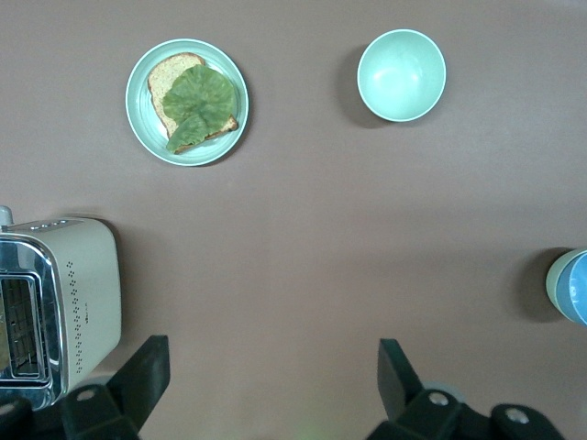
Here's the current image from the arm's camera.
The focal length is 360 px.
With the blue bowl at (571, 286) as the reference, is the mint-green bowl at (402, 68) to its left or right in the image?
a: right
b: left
b
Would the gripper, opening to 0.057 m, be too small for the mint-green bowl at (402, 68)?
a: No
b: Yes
b
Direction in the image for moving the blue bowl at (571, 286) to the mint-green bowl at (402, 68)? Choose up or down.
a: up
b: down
a
